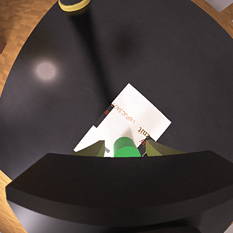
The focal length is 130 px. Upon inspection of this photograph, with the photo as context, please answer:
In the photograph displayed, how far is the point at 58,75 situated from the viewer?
0.255 m

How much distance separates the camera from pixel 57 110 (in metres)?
0.264

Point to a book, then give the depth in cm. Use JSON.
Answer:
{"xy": [127, 123], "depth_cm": 25.9}

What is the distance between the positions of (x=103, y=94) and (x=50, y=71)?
140mm

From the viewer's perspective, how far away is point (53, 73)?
254 mm

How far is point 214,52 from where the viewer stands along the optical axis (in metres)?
0.259

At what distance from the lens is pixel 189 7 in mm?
240

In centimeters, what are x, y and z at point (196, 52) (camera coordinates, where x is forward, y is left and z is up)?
(25.9, -21.6, 17.3)

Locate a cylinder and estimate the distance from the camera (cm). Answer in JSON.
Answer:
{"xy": [125, 148], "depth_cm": 20.2}

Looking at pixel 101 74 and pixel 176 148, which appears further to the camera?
pixel 176 148

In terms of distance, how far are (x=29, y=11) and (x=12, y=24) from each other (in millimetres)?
282

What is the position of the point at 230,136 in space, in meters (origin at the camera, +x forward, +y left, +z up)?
(0.289, -0.376, -0.067)

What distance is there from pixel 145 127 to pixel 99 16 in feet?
0.967

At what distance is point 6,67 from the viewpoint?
0.932 metres

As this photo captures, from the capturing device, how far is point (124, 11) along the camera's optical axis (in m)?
0.242

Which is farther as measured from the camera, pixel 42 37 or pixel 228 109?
pixel 228 109

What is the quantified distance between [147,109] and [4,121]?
390 millimetres

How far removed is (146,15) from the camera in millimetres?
245
